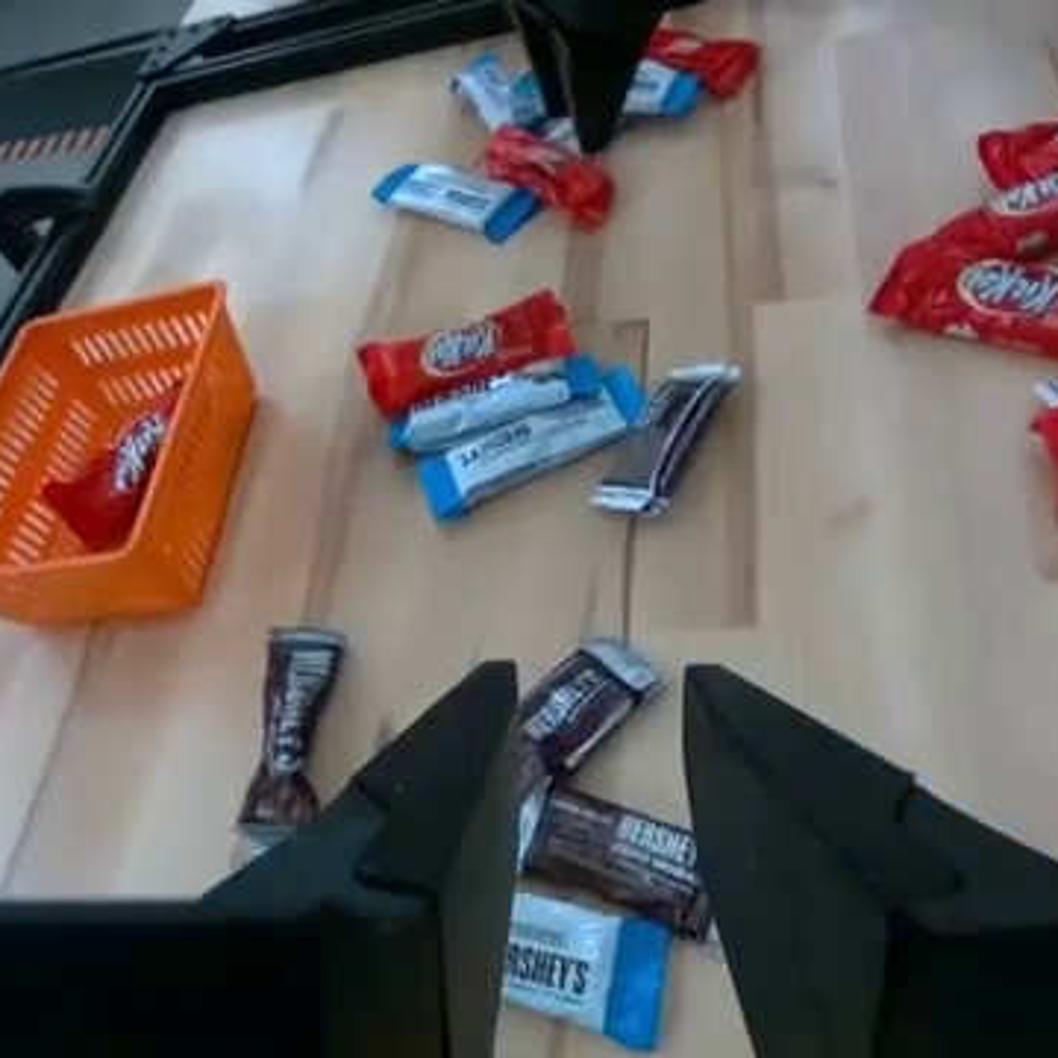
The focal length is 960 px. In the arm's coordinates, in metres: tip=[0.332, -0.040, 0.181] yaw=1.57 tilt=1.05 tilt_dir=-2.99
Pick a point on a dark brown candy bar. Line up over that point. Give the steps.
Dark brown candy bar: at (615, 853)
Spot straight below the gripper: (737, 1042)
Error right in the image ~ -0.027 m
Error up in the image ~ 0.049 m
Image right, in the arm's axes = (cos(yaw), sin(yaw)) = (cos(1.57), sin(1.57)) = (0.001, 1.000)
Image up, in the arm's axes = (-sin(yaw), cos(yaw)) = (-1.000, 0.001)
Move = error right * image right + error up * image up = -0.027 * (0.001, 1.000) + 0.049 * (-1.000, 0.001) = (-0.049, -0.027) m
New position = tip + move = (0.332, -0.040) + (-0.049, -0.027) = (0.283, -0.067) m
Length of the move = sqrt((-0.049)**2 + (-0.027)**2) = 0.056 m
Already lined up (within 0.02 m)? 0.056 >= 0.02, so no
